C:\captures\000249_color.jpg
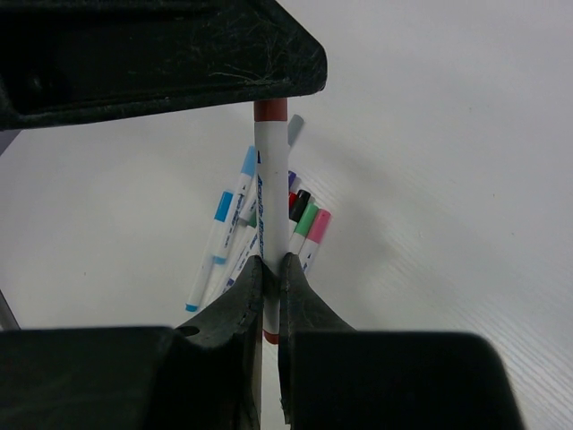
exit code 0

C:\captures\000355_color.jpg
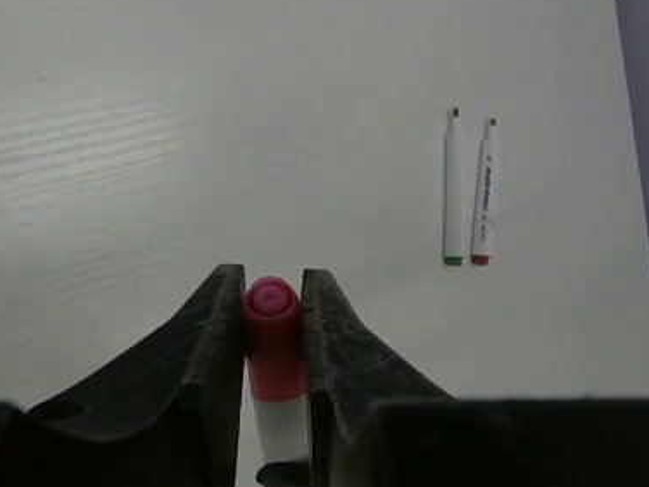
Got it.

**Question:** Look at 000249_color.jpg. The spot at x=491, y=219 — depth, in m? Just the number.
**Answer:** 0.276

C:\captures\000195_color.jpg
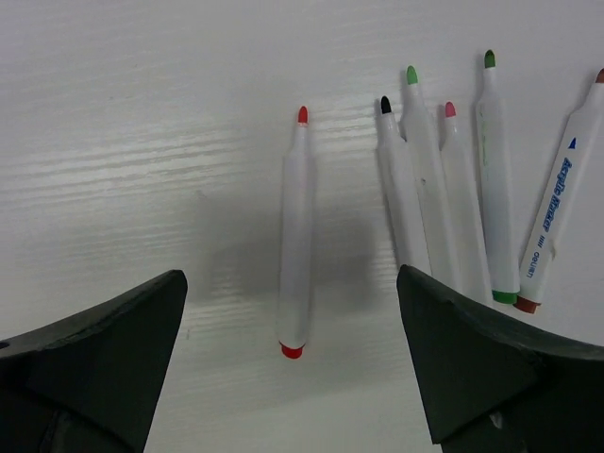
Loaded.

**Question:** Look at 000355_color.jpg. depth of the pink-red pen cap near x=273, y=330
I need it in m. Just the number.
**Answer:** 0.131

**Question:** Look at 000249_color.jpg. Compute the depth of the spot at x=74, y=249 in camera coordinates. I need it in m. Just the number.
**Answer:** 0.407

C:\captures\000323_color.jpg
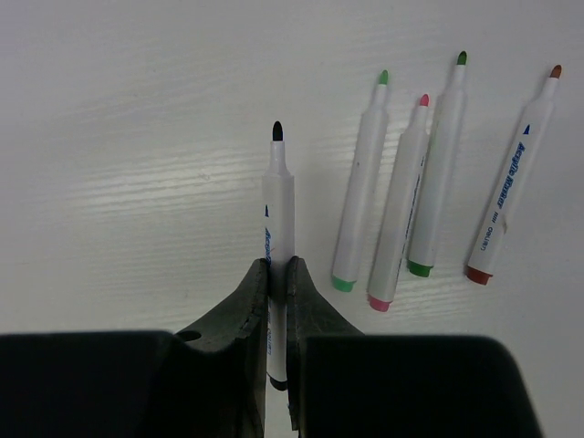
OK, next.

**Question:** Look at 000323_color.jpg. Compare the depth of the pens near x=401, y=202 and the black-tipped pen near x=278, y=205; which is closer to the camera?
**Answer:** black-tipped pen

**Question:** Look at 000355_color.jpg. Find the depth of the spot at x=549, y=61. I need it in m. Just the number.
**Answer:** 0.568

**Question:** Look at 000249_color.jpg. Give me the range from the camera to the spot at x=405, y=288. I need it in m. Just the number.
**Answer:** 0.284

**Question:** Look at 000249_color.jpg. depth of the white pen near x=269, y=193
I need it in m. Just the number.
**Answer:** 0.133

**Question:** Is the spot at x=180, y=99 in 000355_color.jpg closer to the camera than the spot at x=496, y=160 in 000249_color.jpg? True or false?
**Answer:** False.

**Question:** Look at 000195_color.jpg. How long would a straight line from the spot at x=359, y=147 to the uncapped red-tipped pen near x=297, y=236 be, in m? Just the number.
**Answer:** 0.048

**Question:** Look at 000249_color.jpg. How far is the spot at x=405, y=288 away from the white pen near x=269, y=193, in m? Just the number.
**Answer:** 0.193

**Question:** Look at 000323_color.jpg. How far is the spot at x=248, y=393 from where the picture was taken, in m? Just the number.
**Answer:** 0.071

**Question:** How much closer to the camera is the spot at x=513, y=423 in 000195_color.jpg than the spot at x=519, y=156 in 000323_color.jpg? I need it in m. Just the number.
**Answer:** 0.112

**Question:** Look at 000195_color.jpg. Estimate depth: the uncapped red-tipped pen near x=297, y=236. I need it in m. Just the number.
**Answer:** 0.170

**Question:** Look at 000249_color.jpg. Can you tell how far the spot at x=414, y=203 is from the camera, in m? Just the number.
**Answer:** 0.298

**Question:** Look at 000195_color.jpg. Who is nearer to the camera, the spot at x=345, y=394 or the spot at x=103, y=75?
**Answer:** spot at x=103, y=75

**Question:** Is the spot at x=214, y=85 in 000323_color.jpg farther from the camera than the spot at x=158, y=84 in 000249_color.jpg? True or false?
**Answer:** True.

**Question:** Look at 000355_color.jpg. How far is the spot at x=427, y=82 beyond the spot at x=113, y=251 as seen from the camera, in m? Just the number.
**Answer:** 0.151

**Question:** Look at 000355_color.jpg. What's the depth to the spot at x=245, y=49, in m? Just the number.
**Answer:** 0.362

